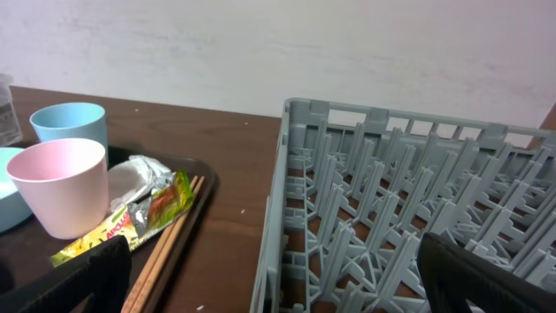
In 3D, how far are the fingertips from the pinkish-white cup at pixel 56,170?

301mm.

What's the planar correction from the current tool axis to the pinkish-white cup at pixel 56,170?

Left by 229mm, then down by 65mm.

